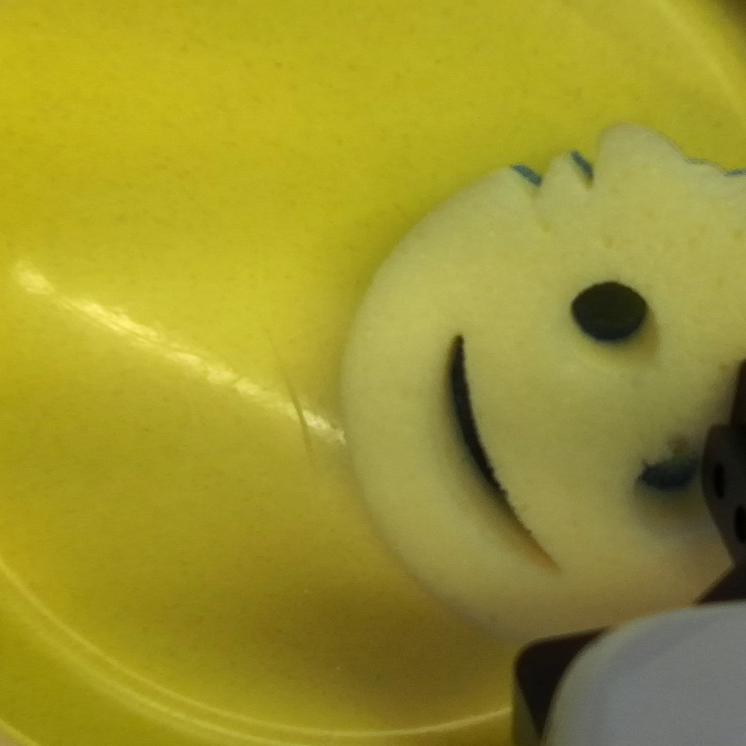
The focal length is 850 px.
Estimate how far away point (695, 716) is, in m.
0.070
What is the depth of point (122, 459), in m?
0.207
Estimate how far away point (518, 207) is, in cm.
15.9
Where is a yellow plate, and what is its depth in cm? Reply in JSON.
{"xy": [104, 457], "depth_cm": 20.7}
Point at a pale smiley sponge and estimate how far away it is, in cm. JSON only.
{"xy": [548, 395], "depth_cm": 16.7}
